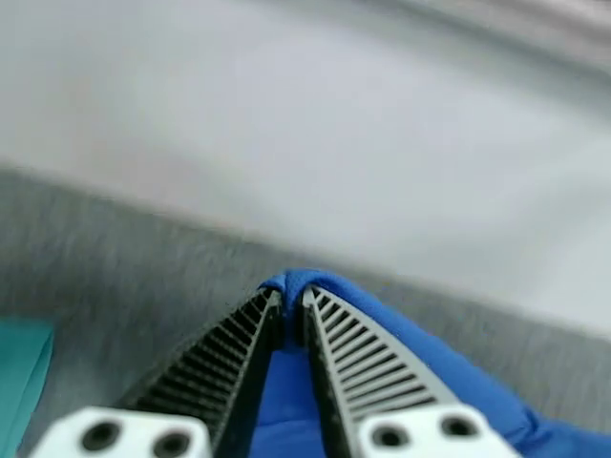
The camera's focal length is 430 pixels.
Tell me: the point at 530,106 or the point at 480,311, which is nearer the camera?
The point at 530,106 is nearer the lens.
Find the depth of the point at 336,140. Measure in centimetres.
It's 35.4 centimetres away.
I'd like to know which is nearer the camera: the point at 516,253 or the point at 31,261.
Closer: the point at 31,261
